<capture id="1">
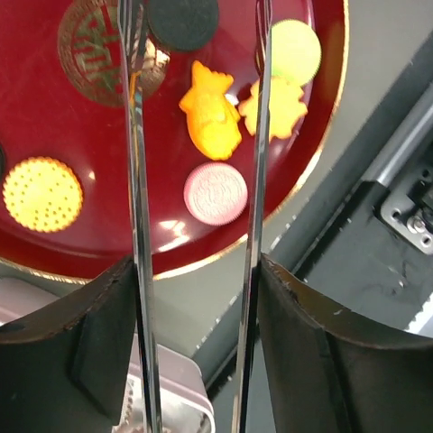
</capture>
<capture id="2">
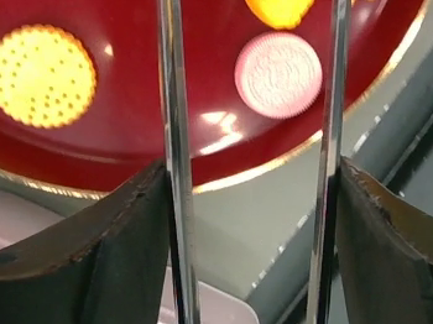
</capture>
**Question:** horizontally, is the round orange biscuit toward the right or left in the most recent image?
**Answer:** left

